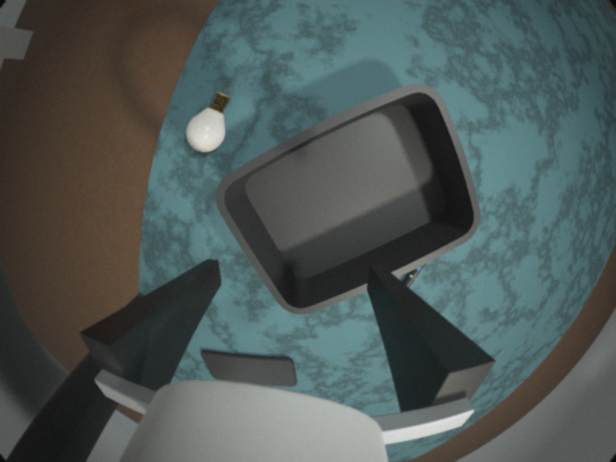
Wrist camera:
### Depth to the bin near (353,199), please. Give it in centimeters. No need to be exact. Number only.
22

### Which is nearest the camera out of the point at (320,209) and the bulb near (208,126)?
bulb near (208,126)

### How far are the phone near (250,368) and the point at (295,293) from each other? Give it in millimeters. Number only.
183

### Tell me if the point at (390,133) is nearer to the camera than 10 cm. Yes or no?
no

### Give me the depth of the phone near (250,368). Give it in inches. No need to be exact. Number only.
12

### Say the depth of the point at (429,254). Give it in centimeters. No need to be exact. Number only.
18

